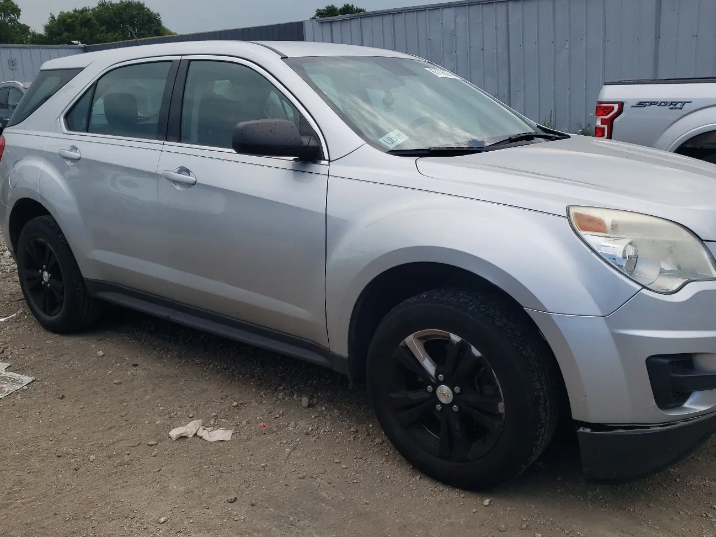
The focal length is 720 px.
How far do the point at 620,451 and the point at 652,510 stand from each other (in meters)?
0.44

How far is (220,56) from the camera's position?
149 inches

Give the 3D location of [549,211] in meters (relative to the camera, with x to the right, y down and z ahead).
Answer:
(0.68, -0.20, 2.56)

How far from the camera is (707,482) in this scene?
2.90 metres

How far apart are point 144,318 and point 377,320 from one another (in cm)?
260

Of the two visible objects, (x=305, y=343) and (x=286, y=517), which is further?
(x=305, y=343)

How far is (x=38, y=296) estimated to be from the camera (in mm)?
4921

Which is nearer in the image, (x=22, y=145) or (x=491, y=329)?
(x=491, y=329)

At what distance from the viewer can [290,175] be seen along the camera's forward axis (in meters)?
3.29

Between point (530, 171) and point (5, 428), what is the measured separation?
2.84 m

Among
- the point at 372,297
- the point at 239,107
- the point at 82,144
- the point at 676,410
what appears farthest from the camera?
the point at 82,144

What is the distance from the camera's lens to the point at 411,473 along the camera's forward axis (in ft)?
10.1

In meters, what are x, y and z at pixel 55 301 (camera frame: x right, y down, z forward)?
(-1.98, 0.22, 4.83)

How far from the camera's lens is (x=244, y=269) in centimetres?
348

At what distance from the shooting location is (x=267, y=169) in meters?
3.38

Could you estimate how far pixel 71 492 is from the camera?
3078 mm

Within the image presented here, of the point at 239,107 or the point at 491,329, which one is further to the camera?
the point at 239,107

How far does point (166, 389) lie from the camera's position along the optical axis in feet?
13.3

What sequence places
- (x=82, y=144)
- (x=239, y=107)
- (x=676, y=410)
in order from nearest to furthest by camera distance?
1. (x=676, y=410)
2. (x=239, y=107)
3. (x=82, y=144)

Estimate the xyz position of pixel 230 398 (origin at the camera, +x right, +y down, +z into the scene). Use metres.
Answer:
(-0.67, 0.69, 3.88)

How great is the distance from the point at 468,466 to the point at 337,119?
1.60 metres

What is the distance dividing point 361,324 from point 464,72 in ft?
35.3

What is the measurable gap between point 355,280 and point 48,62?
343 cm
